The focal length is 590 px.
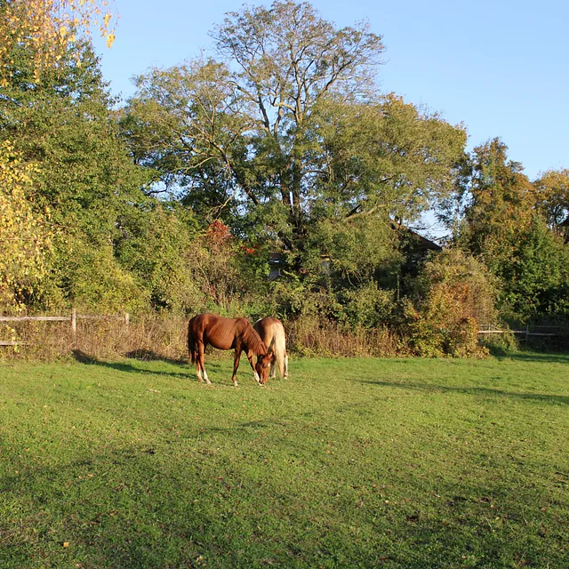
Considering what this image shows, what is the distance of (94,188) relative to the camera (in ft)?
73.2

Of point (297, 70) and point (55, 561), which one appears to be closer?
point (55, 561)

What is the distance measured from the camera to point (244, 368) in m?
17.4

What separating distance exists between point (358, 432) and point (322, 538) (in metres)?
4.12

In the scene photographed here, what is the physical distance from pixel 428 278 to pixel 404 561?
20998 mm

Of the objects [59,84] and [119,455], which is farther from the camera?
[59,84]

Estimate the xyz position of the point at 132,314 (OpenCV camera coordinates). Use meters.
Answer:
(-5.38, 1.06, 20.83)

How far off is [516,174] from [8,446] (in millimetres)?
36304

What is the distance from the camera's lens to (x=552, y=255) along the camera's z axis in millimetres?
30328

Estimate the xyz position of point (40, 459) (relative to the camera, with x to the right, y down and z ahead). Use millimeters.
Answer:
(-2943, 2107, 7070)

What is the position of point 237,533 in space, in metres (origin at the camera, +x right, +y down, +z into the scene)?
(-0.40, 2.14, 5.02)

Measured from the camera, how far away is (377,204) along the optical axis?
28.3 m

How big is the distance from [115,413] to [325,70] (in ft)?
80.9

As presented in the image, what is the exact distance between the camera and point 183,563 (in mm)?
4488

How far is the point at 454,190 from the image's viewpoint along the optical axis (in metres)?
36.4

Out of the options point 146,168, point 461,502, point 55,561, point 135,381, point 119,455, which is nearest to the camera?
point 55,561

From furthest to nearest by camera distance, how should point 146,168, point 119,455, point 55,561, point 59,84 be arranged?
point 146,168 > point 59,84 > point 119,455 > point 55,561

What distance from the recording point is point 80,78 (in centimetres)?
2414

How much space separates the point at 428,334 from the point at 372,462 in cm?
1647

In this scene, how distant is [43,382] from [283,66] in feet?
71.3

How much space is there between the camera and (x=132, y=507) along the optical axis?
218 inches

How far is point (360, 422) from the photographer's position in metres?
9.72

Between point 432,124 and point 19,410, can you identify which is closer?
point 19,410
